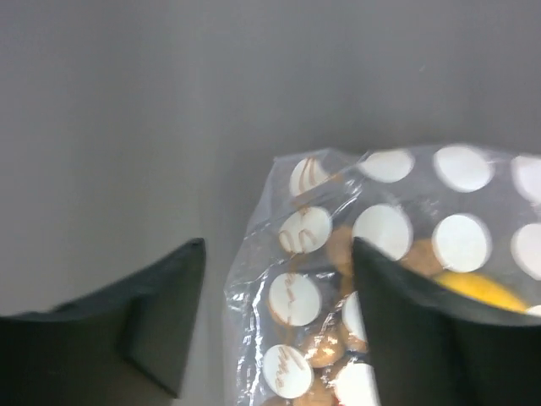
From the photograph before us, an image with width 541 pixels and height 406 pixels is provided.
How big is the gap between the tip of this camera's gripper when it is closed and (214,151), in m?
0.130

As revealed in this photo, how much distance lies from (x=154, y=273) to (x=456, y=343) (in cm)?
8.3

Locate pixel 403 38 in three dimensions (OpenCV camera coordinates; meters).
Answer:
(0.094, -0.120, 0.238)

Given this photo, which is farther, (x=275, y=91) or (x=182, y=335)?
(x=275, y=91)

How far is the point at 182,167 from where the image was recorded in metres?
0.258

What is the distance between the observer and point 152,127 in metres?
0.259

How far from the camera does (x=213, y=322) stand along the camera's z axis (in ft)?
0.859

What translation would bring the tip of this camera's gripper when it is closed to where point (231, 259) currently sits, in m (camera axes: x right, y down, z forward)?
(-0.035, 0.024, 0.109)

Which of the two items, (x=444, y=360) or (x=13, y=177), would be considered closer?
(x=444, y=360)

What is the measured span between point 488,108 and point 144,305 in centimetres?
25.8

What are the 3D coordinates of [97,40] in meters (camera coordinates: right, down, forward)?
(-0.141, -0.130, 0.260)

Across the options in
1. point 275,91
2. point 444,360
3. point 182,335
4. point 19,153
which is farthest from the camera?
point 19,153

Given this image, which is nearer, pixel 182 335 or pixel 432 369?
pixel 432 369

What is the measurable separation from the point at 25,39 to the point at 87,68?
2.27 inches

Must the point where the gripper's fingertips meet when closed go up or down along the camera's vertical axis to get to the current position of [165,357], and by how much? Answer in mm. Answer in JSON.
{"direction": "down", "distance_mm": 28}

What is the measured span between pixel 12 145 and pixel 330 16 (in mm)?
275

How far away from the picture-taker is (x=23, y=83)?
26.7cm

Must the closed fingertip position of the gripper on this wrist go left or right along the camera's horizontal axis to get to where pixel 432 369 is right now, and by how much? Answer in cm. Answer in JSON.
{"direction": "right", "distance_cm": 3.3}

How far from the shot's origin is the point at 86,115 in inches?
10.36

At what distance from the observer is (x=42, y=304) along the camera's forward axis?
0.274 metres

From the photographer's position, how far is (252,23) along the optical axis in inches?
9.77

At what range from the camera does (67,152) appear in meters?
0.266

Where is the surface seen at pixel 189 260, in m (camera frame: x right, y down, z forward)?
(-0.033, 0.022, 0.127)

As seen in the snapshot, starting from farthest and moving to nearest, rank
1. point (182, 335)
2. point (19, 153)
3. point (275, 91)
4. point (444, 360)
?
point (19, 153) > point (275, 91) > point (182, 335) > point (444, 360)

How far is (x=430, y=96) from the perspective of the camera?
0.239 m

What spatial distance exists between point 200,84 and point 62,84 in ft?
0.378

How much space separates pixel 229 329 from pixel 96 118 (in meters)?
0.198
